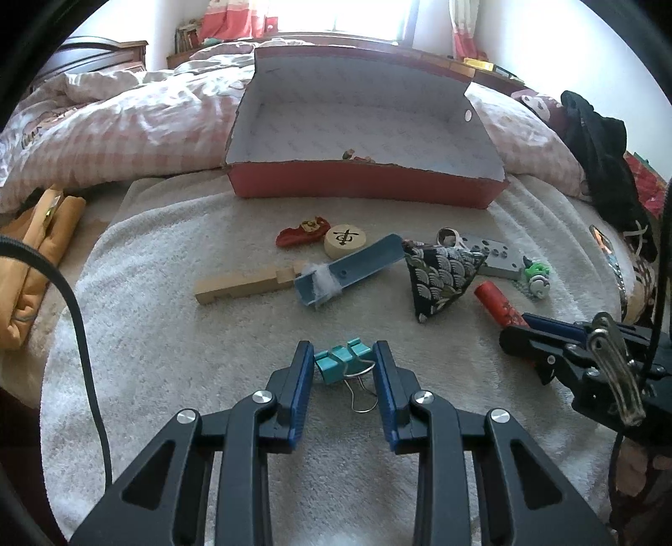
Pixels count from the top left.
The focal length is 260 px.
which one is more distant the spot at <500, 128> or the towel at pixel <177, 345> The spot at <500, 128>.
